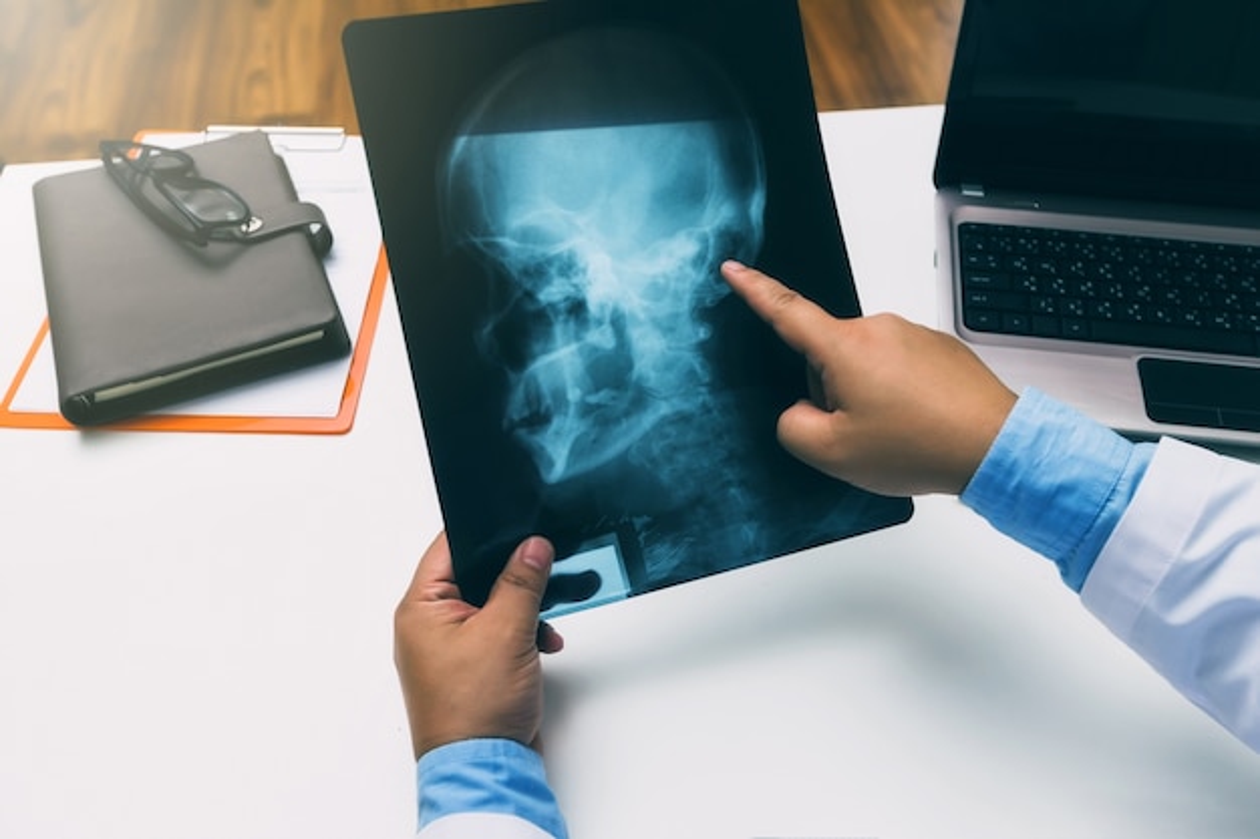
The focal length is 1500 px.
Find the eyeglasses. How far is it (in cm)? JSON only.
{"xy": [200, 200], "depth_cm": 91.6}
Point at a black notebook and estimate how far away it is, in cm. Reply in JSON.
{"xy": [176, 292], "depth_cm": 88.2}
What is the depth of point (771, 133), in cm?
81.9
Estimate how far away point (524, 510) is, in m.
0.78
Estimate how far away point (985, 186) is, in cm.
93.4
